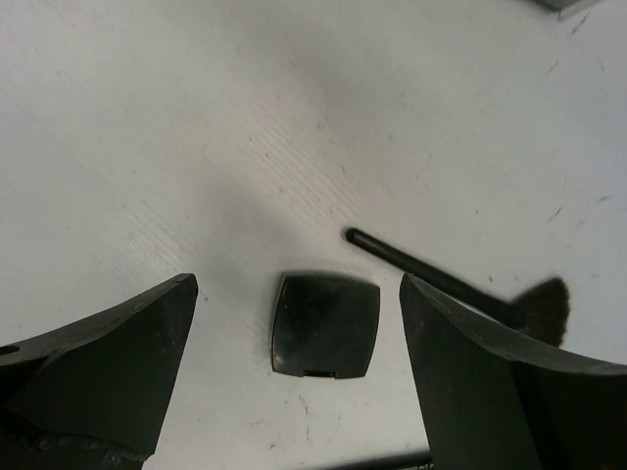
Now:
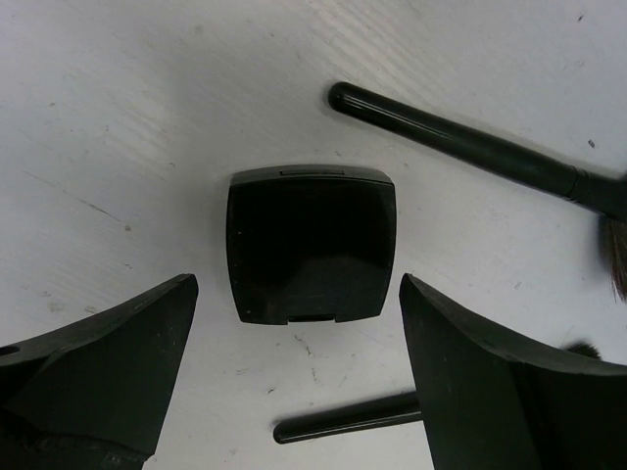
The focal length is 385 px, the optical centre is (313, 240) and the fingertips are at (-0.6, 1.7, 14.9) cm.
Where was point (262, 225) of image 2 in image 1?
[300, 303]
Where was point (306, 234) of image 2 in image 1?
[326, 311]
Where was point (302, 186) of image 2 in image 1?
[328, 282]
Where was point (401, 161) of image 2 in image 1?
[382, 276]
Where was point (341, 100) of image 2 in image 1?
[352, 237]
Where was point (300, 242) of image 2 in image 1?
[321, 316]
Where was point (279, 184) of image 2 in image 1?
[315, 279]
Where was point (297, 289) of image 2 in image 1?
[314, 349]
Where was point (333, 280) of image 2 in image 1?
[338, 345]
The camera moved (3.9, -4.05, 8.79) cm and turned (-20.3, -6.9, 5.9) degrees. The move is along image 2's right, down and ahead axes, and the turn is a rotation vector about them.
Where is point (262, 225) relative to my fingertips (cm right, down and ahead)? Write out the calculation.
Match in image 1: (300, 303)
Lens distortion: small
With the camera's turn undone = (300, 303) rotated by (20.3, 6.9, -5.9) degrees = (346, 164)
Parallax in x = 346 - 262 = 84 px
Pixels from centre = 346 - 313 = 33 px
Depth = (focal length × move right - pixels from centre × move ahead) / parallax = (385 × 3.9 - 33 × 8.79) / 84 = (1501.5 - 290.07) / 84 = 1211.43 / 84 = 14.4 cm
Right of the camera = (x - centre x) × depth / focal length = (262 - 313) × 14.4 / 385 = -1.9 cm
Down from the camera = (y - centre y) × depth / focal length = (225 - 240) × 14.4 / 385 = -0.6 cm
From the fingertips = (right, down, depth) - fingertips = (-1.9, -0.6, 14.4) - (-0.6, 1.7, 14.9) = (-1.3, -2.3, -0.5) cm
Is that point where the fingertips would close? no
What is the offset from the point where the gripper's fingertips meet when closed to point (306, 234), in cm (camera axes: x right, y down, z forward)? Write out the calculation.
Match in image 1: (326, 311)
Lens distortion: small
With the camera's turn undone = (326, 311) rotated by (20.3, 6.9, -5.9) degrees = (373, 169)
Parallax in x = 373 - 306 = 67 px
Pixels from centre = 373 - 313 = 60 px
Depth = (focal length × move right - pixels from centre × move ahead) / parallax = (385 × 3.9 - 60 × 8.79) / 67 = (1501.5 - 527.4) / 67 = 974.1 / 67 = 14.5 cm
Right of the camera = (x - centre x) × depth / focal length = (306 - 313) × 14.5 / 385 = -0.3 cm
Down from the camera = (y - centre y) × depth / focal length = (234 - 240) × 14.5 / 385 = -0.2 cm
From the fingertips = (right, down, depth) - fingertips = (-0.3, -0.2, 14.5) - (-0.6, 1.7, 14.9) = (0.3, -1.9, -0.4) cm
Is that point where the fingertips would close? maybe
